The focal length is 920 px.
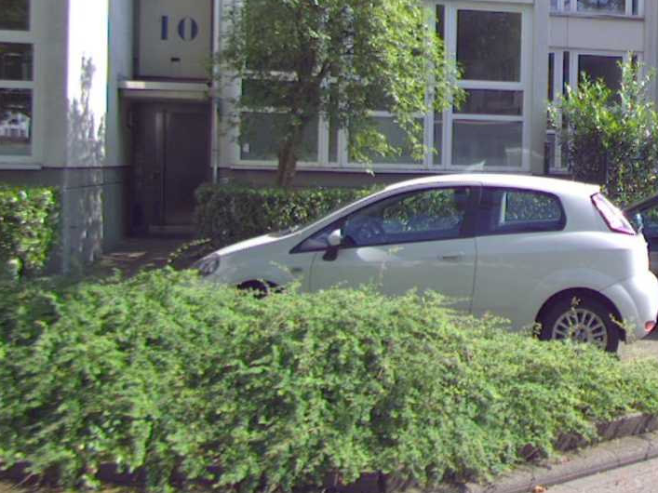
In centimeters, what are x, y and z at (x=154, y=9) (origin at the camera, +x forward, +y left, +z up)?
(1637, 292, 391)

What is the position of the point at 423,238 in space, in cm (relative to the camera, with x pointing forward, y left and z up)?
(716, -74, 6)

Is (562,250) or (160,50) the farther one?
(160,50)

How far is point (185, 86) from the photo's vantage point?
594 inches

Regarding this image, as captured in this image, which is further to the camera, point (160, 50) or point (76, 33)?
point (160, 50)

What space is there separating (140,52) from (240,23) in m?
4.09

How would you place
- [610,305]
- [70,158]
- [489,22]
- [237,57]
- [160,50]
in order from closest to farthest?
1. [610,305]
2. [70,158]
3. [237,57]
4. [160,50]
5. [489,22]

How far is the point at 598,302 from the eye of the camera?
6784 millimetres

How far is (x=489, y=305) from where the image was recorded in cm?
704

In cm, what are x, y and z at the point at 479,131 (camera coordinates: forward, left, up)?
(1614, -267, 195)

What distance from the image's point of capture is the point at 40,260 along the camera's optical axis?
1151 centimetres

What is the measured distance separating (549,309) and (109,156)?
30.2ft

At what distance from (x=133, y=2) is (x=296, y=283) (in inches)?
451

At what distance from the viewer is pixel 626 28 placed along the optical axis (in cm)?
2132

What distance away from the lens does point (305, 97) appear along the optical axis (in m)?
12.8

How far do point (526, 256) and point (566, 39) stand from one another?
51.6 ft

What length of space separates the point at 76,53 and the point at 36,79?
0.62m

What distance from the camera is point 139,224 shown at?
16.7 m

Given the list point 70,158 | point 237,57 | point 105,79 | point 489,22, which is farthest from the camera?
point 489,22

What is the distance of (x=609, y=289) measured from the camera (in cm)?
678

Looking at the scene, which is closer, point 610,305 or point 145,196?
point 610,305

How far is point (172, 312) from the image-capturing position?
18.4ft

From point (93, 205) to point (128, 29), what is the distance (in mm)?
3772
